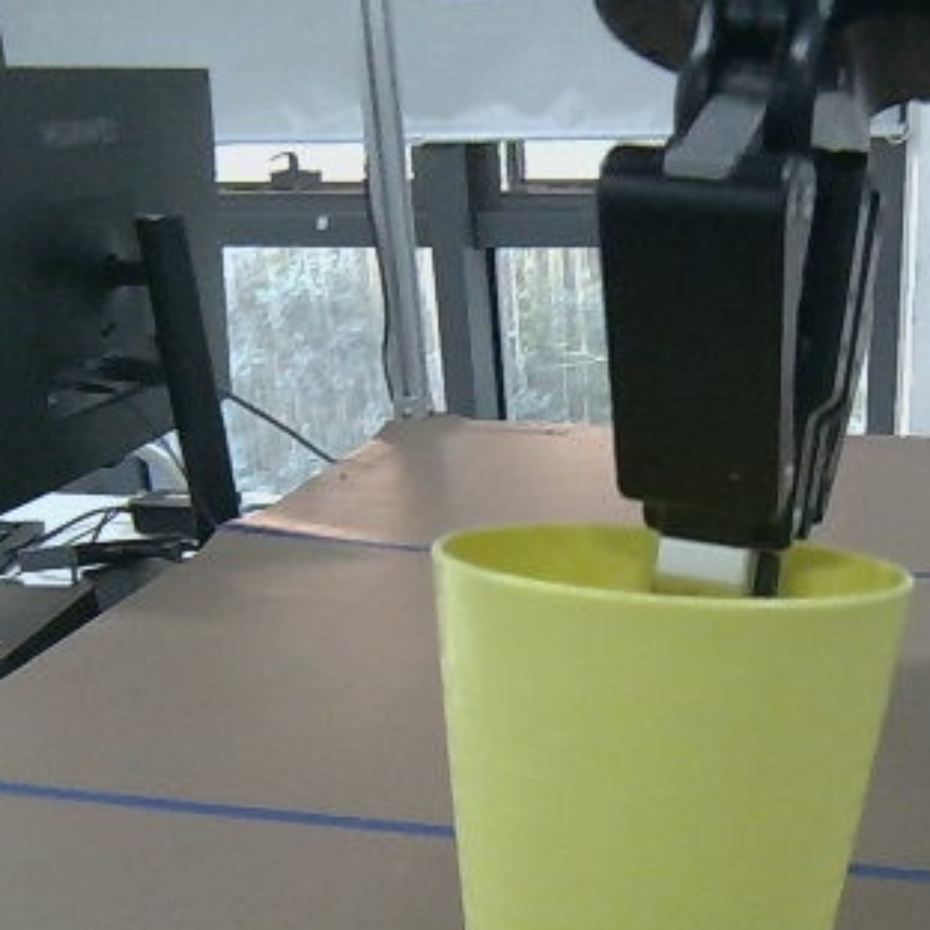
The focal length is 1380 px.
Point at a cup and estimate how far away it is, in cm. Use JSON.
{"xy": [660, 749], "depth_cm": 21.6}
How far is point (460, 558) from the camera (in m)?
0.241
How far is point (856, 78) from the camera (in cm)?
22.3
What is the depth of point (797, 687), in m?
0.218
